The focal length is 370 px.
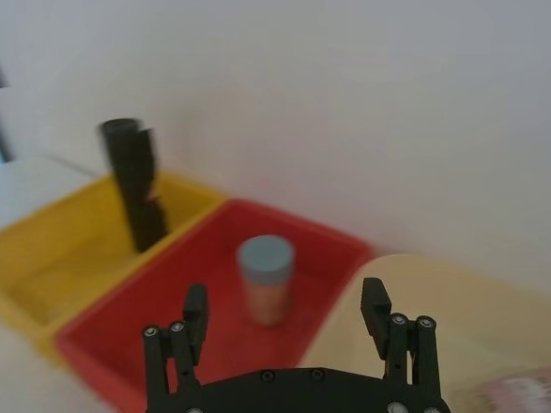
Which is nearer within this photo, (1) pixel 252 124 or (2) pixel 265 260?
(2) pixel 265 260

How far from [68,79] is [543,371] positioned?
2.180ft

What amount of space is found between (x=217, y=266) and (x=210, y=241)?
39mm

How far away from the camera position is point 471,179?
30.5 centimetres

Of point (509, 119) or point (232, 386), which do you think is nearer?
point (232, 386)

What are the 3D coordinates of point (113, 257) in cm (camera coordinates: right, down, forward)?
(-20.1, 6.4, 45.3)

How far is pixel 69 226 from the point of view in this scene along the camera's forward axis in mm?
453

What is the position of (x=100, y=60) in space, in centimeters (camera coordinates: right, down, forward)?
(-22.8, -19.1, 47.7)

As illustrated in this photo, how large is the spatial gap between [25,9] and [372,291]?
614 mm

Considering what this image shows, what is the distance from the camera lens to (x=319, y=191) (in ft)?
1.282

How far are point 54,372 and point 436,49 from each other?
0.422m

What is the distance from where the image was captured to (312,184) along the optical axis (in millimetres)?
391

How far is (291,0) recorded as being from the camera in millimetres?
312

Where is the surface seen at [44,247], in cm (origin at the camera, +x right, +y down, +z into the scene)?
(-27.6, 4.9, 43.2)

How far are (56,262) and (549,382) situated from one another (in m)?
0.519

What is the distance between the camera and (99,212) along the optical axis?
482 mm

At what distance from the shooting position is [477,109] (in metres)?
0.278

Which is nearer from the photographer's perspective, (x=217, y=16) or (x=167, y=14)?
(x=217, y=16)

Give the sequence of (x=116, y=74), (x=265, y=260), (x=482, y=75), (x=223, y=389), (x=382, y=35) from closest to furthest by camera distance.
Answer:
(x=223, y=389)
(x=482, y=75)
(x=382, y=35)
(x=265, y=260)
(x=116, y=74)

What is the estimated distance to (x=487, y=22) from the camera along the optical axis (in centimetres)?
25.0

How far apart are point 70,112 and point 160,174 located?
8.52 inches

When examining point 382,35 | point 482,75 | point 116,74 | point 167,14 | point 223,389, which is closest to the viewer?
point 223,389

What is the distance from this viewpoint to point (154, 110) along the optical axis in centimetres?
46.5
